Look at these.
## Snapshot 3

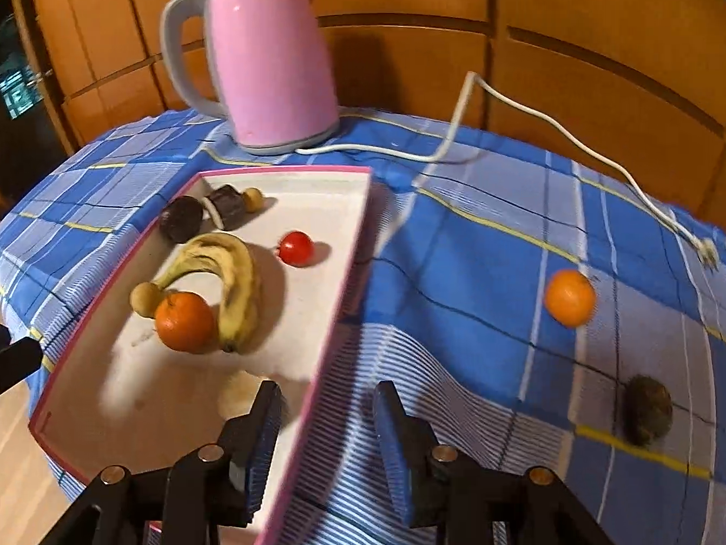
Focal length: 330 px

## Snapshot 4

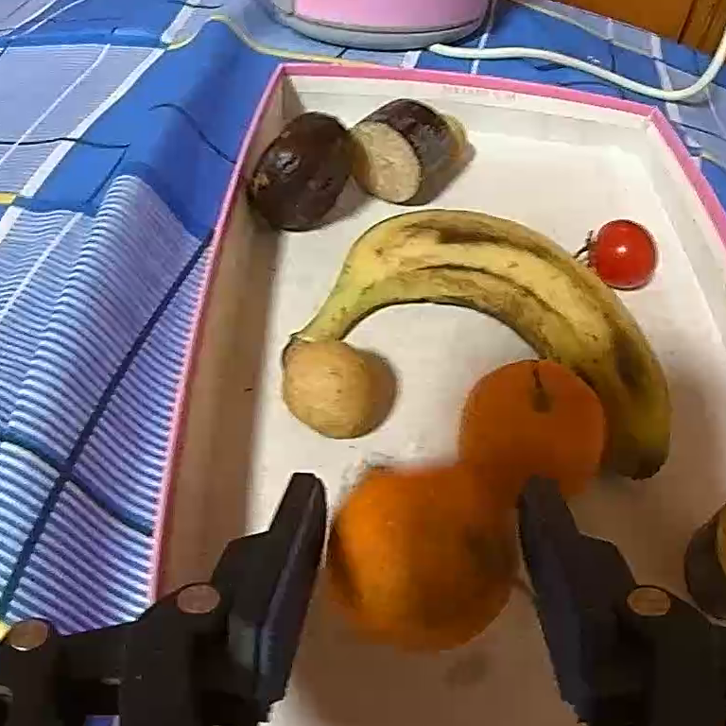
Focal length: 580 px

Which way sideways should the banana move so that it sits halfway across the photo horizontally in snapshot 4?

left

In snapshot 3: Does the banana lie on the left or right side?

left

